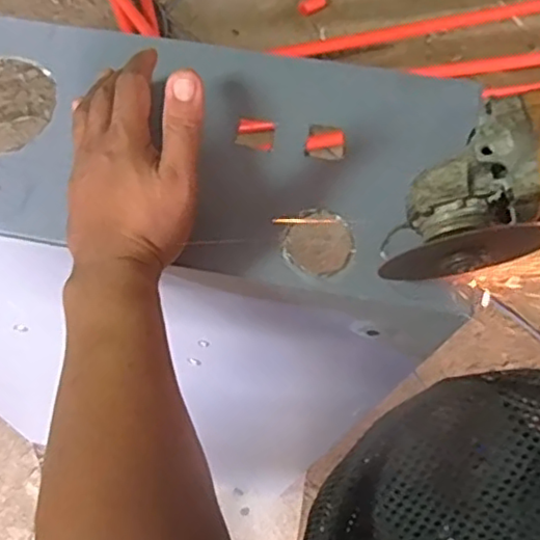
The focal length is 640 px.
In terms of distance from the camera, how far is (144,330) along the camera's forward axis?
350mm

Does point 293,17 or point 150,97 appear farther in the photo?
point 293,17

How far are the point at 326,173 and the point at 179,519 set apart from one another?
29.6 cm

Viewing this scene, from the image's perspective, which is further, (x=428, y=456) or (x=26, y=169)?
(x=26, y=169)

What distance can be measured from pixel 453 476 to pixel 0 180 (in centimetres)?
37.3

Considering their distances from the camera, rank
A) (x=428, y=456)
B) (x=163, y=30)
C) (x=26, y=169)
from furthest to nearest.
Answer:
1. (x=163, y=30)
2. (x=26, y=169)
3. (x=428, y=456)

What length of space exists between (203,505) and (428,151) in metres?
0.332

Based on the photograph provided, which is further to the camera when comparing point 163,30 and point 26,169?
point 163,30

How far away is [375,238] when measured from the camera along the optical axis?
0.476m

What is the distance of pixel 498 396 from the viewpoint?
27.1 cm

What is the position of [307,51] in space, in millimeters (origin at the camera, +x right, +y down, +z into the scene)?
(94, -597, 1858)

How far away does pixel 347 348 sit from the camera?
53.2 centimetres

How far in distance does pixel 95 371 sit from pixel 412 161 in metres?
0.304

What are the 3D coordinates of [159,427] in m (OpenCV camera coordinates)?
(-0.056, 0.080, 0.315)

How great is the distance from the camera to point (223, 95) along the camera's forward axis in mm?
516

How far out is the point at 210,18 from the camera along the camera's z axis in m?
1.947

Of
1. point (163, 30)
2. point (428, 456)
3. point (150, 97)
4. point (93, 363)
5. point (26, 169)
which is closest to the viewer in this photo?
point (428, 456)

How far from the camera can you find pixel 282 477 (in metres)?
1.363

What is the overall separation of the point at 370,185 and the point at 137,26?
60.97 inches

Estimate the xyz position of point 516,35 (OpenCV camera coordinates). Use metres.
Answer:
(0.693, -0.665, 2.036)

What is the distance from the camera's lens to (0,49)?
51.5 centimetres

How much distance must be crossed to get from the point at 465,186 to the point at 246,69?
215mm

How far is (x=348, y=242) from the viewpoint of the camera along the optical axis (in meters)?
0.471
